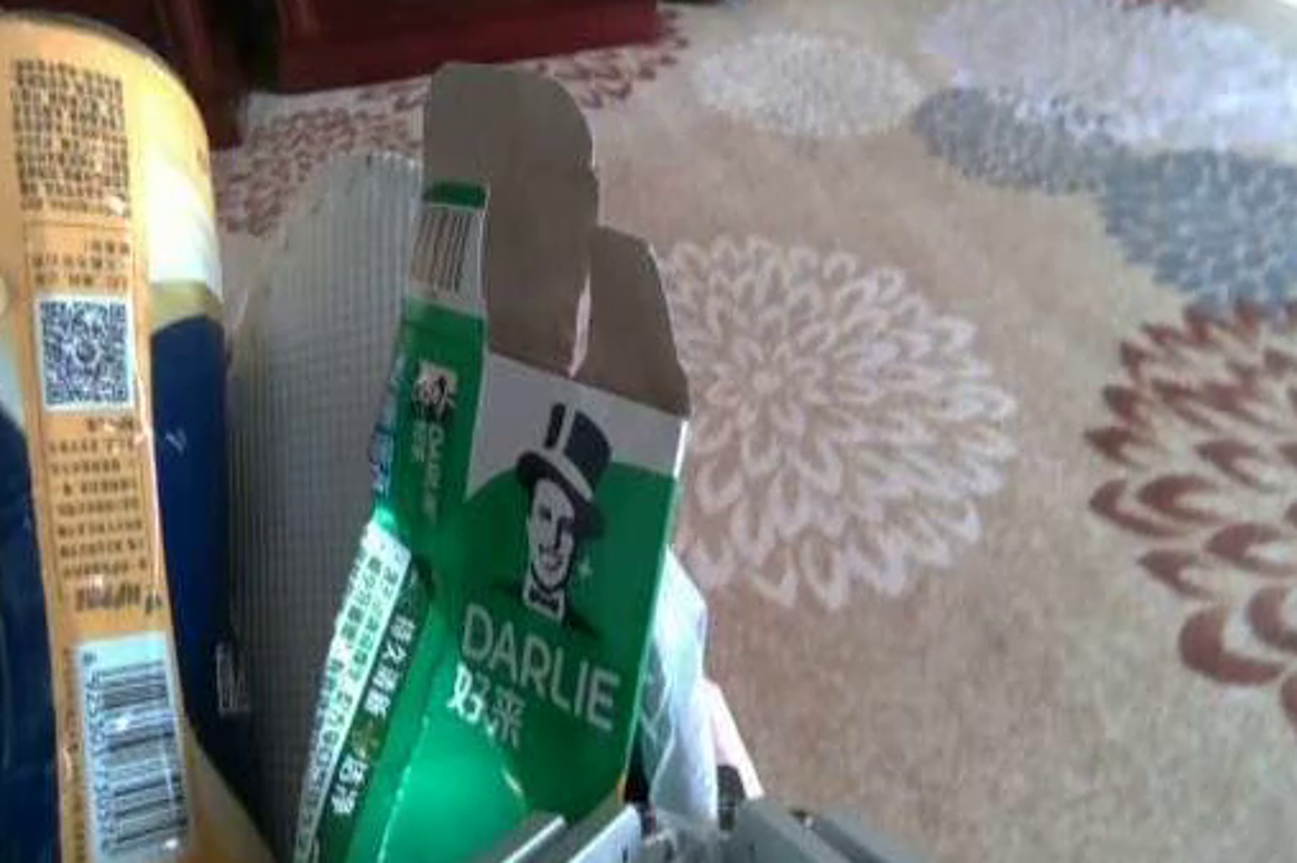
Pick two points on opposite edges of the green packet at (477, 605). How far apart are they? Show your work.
True size ≈ 5.7 cm
Edge pixels: (347, 582), (646, 637)
Size in the image = √((646 − 347)² + (637 − 582)²) = 304 px
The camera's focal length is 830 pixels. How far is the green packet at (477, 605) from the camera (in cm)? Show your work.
Distance = focal length × true size ÷ size in the image = 830 × 5.7 ÷ 304 = 15.6 cm
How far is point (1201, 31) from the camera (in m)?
1.329
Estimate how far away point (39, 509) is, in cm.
15.9
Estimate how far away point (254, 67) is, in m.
1.227
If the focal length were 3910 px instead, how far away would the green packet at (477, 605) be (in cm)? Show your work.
Distance = focal length × true size ÷ size in the image = 3910 × 5.7 ÷ 304 = 73.3 cm
